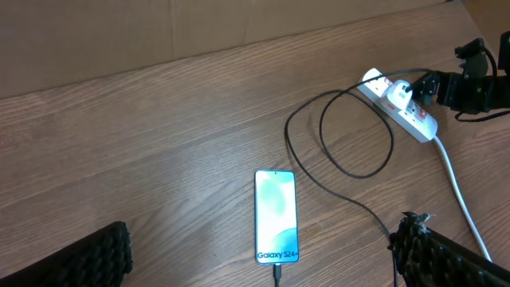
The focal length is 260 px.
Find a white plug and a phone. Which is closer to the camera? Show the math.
White plug: pixel (386, 94), depth ≈ 54.4 cm
Phone: pixel (276, 244), depth ≈ 44.3 cm
Depths: 44.3 < 54.4
Closer: phone
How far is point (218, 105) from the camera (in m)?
0.498
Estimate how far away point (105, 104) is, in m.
0.447
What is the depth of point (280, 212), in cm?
46.0
